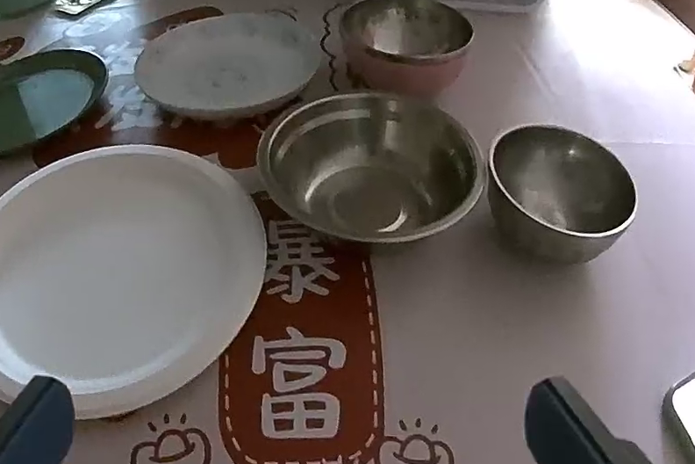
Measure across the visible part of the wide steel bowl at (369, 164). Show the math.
Physical size ≈ 15.2 cm
Edges: (257, 167), (484, 167)
Size in pixels = 484 − 257 = 227 px
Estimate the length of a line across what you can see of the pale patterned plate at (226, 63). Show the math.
Physical size ≈ 17.5 cm
Edges: (141, 90), (320, 43)
Size in pixels = √((320 − 141)² + (90 − 43)²) = 185 px
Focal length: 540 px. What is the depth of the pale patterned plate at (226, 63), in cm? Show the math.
Depth = focal length × physical size ÷ size in pixels = 540 × 17.5 ÷ 185 = 51.1 cm
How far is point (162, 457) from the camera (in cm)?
26.7
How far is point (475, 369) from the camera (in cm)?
30.0
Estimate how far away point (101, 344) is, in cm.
31.3
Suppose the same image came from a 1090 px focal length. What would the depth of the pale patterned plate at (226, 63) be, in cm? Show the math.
Depth = focal length × physical size ÷ size in pixels = 1090 × 17.5 ÷ 185 = 103.1 cm
